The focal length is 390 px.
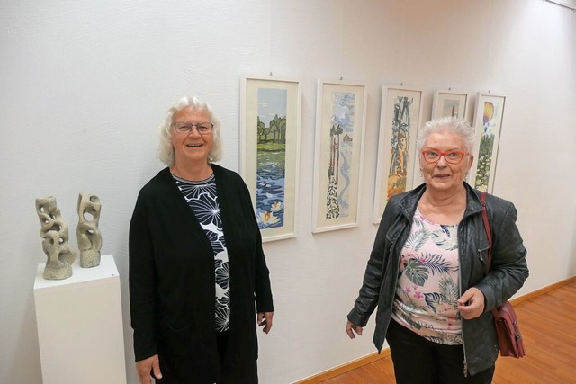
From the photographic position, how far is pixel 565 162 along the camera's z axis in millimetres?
3748

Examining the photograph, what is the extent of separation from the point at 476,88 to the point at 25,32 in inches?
111

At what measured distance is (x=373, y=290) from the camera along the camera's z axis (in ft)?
5.50

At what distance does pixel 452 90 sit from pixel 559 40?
59.1 inches

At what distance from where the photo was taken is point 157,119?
69.0 inches

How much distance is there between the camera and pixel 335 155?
230 centimetres

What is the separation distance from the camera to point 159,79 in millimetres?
1729

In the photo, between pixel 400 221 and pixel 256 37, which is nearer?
pixel 400 221

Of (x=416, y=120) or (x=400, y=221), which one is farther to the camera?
(x=416, y=120)

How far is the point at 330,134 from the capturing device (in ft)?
7.38

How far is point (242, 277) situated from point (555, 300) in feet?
11.8

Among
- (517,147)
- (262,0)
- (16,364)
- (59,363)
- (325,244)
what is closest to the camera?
(59,363)

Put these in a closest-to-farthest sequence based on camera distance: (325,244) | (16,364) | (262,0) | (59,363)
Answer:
(59,363), (16,364), (262,0), (325,244)

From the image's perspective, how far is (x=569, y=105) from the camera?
11.9 feet

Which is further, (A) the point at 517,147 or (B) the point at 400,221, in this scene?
(A) the point at 517,147

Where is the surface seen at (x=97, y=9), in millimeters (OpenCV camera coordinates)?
(-765, -735, 1562)

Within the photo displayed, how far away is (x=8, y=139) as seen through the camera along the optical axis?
1.49m

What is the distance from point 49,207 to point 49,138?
31 centimetres

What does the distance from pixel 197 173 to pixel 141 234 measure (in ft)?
1.05

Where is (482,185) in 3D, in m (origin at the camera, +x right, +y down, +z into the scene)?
(1.56, -0.05, 3.10)

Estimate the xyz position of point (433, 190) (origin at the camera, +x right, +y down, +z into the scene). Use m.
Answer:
(0.56, -0.01, 1.49)

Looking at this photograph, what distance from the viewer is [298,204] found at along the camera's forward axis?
2.22 metres

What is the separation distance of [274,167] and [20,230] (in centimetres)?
117
